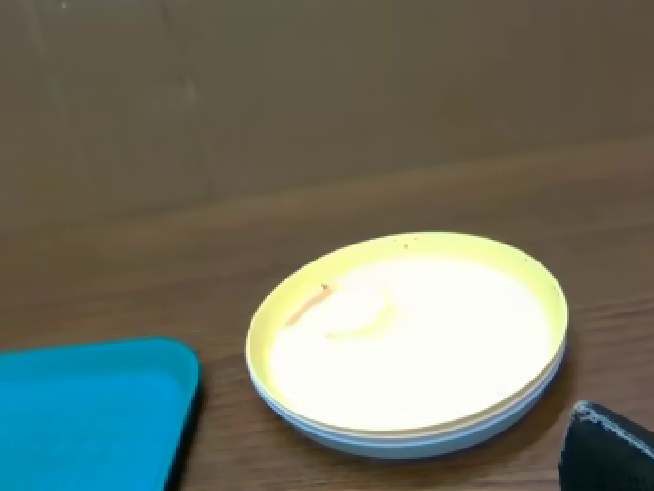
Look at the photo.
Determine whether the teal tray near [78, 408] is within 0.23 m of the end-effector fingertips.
no
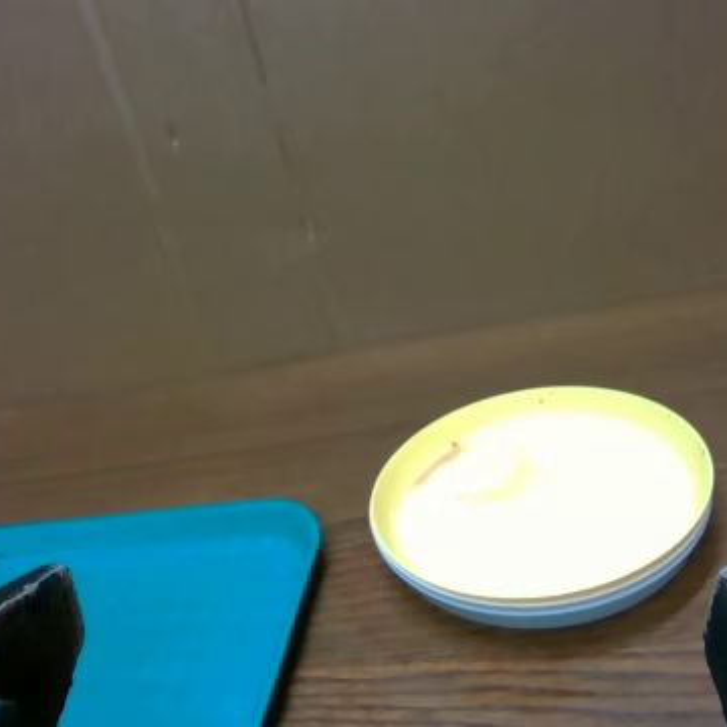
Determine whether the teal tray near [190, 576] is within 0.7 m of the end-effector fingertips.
yes
